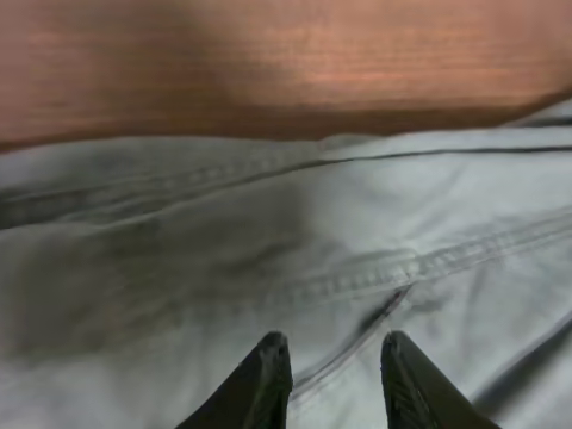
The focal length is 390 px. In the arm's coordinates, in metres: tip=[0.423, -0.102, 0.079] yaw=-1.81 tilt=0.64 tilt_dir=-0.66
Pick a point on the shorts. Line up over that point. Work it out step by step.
Shorts: pixel (453, 203)
Spot straight below the gripper: (280, 309)
Offset right in the picture ≈ 0.091 m
Offset up in the picture ≈ 0.054 m
Picture right, in the arm's axes = (cos(yaw), sin(yaw)) = (cos(-1.81), sin(-1.81)) = (-0.237, -0.972)
Picture up, in the arm's axes = (-sin(yaw), cos(yaw)) = (0.972, -0.237)
Move = offset right · picture right + offset up · picture up = 0.091 · (-0.237, -0.972) + 0.054 · (0.972, -0.237) = (0.031, -0.101) m
New position = tip + move = (0.423, -0.102) + (0.031, -0.101) = (0.454, -0.203) m
Length of the move = √(0.031² + (-0.101)²) = 0.106 m
Lined up before moving (within 0.02 m)? 0.106 ≥ 0.02, so no
